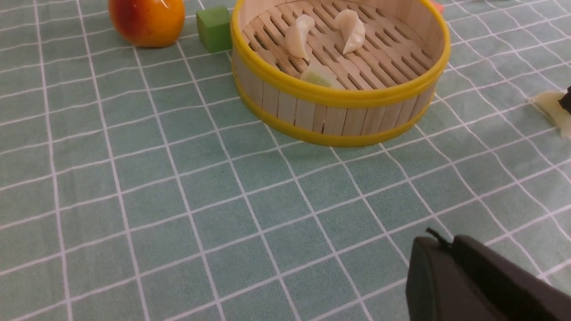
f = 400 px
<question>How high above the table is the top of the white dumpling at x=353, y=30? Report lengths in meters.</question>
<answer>0.055 meters.</answer>
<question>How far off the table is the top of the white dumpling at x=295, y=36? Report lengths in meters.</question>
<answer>0.054 meters.</answer>
